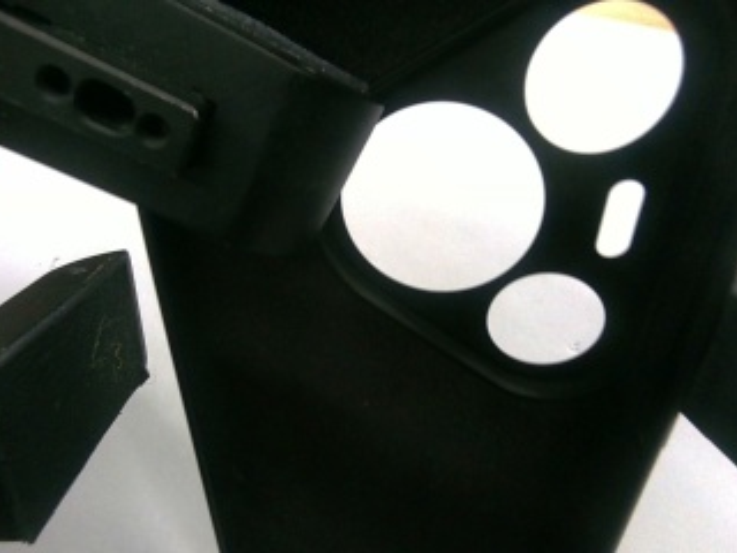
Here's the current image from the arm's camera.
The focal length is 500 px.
**Depth estimate for point [21, 316], please. [millimetres] Leave out the unit.**
65

**I need to know: is point [316, 169] nearer the camera than point [378, 247] is? (Y/N)**
Y

**Give the depth of point [139, 91] relative to the camera. [millimetres] Leave out the unit.**
50

